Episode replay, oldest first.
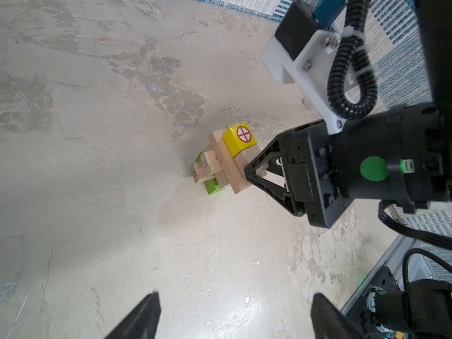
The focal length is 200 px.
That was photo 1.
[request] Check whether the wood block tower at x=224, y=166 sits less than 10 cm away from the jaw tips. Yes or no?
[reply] no
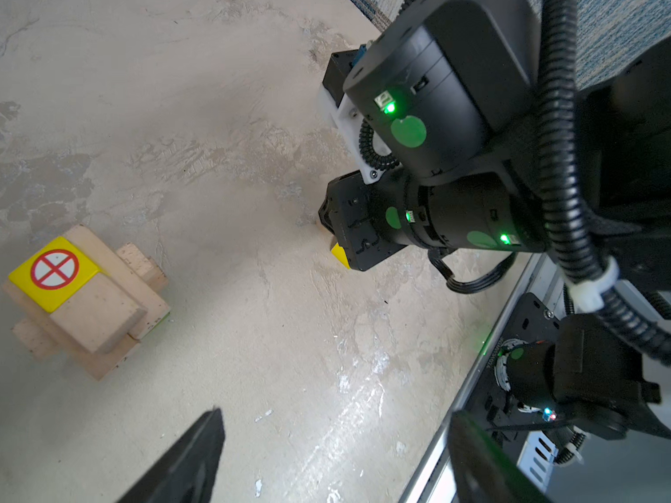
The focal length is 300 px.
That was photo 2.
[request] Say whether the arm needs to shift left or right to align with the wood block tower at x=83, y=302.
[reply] left
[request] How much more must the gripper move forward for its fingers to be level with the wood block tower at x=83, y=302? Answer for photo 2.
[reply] around 6.7 cm
